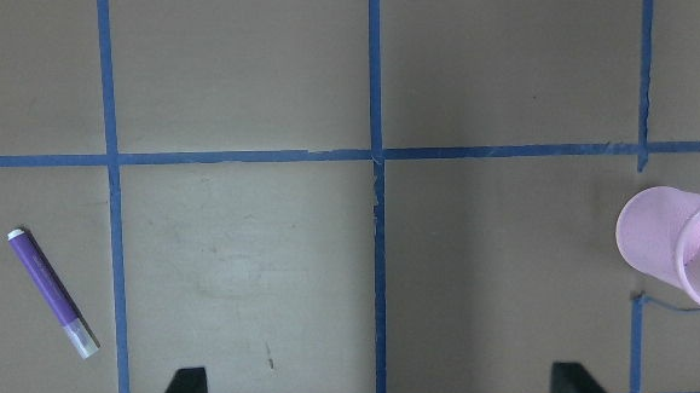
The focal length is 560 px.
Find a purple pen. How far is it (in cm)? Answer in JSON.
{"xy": [52, 292], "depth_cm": 51.2}
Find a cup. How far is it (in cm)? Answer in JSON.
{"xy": [674, 248], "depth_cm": 42.1}
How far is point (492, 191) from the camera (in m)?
0.512
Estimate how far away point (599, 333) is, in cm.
52.5
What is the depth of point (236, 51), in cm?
50.0
